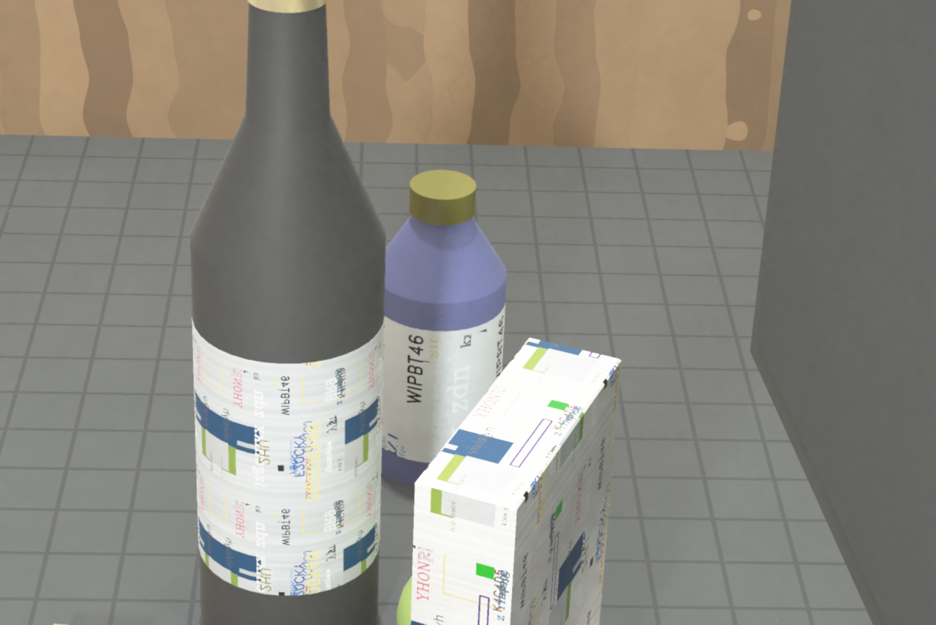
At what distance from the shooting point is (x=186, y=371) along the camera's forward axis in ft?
3.664

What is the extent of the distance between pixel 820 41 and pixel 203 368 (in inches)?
10.57

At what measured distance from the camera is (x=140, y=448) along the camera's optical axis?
1054 mm

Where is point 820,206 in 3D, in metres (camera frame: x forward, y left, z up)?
(0.798, -0.128, 0.038)

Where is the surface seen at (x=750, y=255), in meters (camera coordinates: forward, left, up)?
(1.249, -0.161, 0.033)

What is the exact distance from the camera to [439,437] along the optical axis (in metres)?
1.019

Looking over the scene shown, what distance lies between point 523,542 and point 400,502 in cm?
32.3

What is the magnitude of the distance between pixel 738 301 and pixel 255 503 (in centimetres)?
41.2

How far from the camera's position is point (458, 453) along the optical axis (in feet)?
2.343

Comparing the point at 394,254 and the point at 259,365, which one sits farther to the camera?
the point at 394,254

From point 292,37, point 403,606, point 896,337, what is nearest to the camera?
point 896,337

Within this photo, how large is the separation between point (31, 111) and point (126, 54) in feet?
0.235

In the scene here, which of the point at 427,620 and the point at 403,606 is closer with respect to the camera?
the point at 427,620

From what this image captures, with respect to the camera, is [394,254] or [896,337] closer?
[896,337]

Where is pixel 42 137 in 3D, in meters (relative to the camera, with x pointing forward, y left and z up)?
(1.348, 0.262, 0.107)

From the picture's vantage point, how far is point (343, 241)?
827 mm

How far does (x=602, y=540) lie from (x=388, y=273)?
9.12 inches

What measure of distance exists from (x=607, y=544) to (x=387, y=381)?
0.125 metres

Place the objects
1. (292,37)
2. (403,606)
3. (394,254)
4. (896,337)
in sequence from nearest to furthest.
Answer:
(896,337), (292,37), (403,606), (394,254)

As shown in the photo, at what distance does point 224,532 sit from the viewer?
2.911 ft

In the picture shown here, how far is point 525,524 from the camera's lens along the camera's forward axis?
2.303ft

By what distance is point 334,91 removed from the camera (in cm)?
134.2

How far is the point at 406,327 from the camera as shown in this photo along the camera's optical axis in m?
0.993
